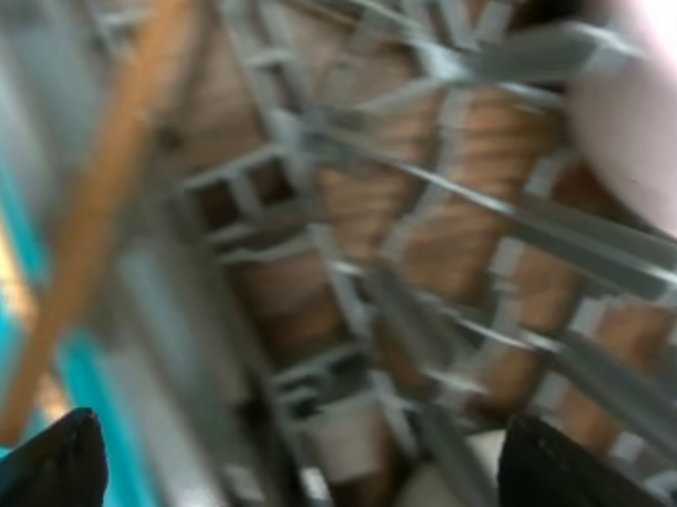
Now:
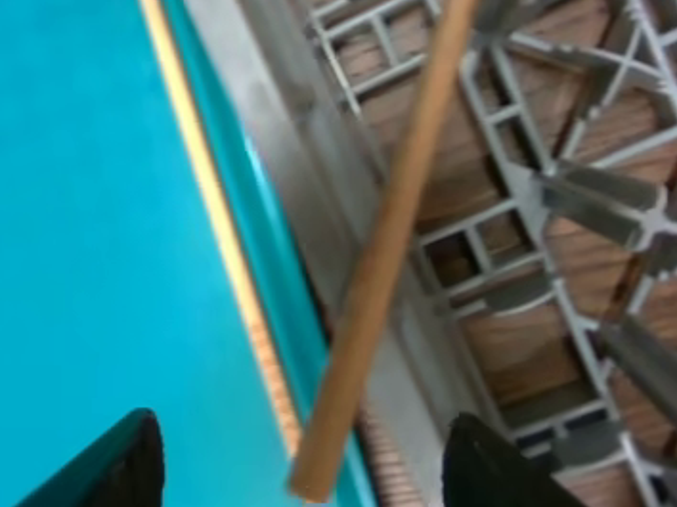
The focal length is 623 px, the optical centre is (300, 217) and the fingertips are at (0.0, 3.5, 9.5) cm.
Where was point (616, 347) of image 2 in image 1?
[372, 290]
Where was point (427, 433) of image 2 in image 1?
[148, 383]
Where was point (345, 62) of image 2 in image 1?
out of view
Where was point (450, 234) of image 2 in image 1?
[214, 178]
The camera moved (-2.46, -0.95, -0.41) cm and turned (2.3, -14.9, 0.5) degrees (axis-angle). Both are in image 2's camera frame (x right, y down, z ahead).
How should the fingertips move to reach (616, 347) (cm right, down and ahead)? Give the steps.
Match in image 1: (372, 290)
Lens distortion: small
Without the rotation = (372, 290) rotated by (-2.3, 14.9, -0.5) degrees = (547, 320)
Shift in x = 547 − 616 = -69 px
Pixels from centre = 547 − 300 = 247 px
Depth = (focal length × move right − pixels from centre × move ahead) / shift = (623 × (-2.46) − 247 × (-0.41)) / (-69) = (-1532.58 − (-101.27)) / (-69) = -1431.31 / (-69) = 20.7 cm
Right of the camera = (x − centre x) × depth / focal length = (616 − 300) × 20.7 / 623 = 10.5 cm
Down from the camera = (y − centre y) × depth / focal length = (347 − 217) × 20.7 / 623 = 4.3 cm
Offset = (right, down, depth) − fingertips = (10.5, 4.3, 20.7) − (0.0, 3.5, 9.5) = (10.5, 0.8, 11.2) cm
Between the fingers? no
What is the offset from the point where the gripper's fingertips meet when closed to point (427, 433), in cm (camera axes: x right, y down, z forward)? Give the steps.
Match in image 1: (148, 383)
Lens distortion: small
Without the rotation = (148, 383) rotated by (-2.3, 14.9, -0.5) degrees = (314, 406)
Shift in x = 314 − 427 = -113 px
Pixels from centre = 314 − 300 = 14 px
Depth = (focal length × move right − pixels from centre × move ahead) / shift = (623 × (-2.46) − 14 × (-0.41)) / (-113) = (-1532.58 − (-5.74)) / (-113) = -1526.84 / (-113) = 13.5 cm
Right of the camera = (x − centre x) × depth / focal length = (427 − 300) × 13.5 / 623 = 2.8 cm
Down from the camera = (y − centre y) × depth / focal length = (433 − 217) × 13.5 / 623 = 4.7 cm
Offset = (right, down, depth) − fingertips = (2.8, 4.7, 13.5) − (0.0, 3.5, 9.5) = (2.8, 1.2, 4.0) cm
Between the fingers? no
